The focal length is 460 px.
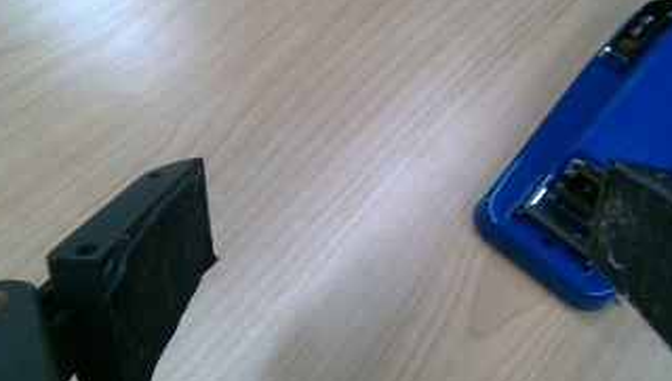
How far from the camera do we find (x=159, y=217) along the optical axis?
0.08 metres

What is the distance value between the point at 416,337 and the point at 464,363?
0.051 feet

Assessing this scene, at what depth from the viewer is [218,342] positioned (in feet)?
0.47

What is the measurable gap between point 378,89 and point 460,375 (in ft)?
0.36

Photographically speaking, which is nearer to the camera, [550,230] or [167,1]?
[550,230]

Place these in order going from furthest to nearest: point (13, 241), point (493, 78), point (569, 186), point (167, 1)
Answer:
1. point (167, 1)
2. point (493, 78)
3. point (13, 241)
4. point (569, 186)

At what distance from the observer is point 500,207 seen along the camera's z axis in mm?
145

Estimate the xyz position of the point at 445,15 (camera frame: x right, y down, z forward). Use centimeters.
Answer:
(4.9, -7.8, 19.9)

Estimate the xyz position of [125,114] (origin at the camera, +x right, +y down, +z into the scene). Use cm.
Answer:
(-8.3, -3.0, 18.4)

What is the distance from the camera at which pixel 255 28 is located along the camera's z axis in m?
0.20

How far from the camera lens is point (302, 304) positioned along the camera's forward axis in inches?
5.73

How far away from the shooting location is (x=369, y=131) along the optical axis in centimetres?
17.4

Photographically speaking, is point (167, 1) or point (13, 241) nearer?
point (13, 241)

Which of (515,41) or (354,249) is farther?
(515,41)

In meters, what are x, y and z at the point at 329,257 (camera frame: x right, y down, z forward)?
(-0.002, 0.022, 0.152)

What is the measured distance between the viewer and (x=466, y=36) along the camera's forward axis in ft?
0.63

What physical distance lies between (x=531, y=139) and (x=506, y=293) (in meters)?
0.06

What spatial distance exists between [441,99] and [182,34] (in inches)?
4.62

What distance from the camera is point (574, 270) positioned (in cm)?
13.4

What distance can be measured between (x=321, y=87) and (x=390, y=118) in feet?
0.10

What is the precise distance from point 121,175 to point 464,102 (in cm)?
13.3

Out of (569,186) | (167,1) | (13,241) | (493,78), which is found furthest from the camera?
(167,1)

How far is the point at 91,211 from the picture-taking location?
0.541 ft
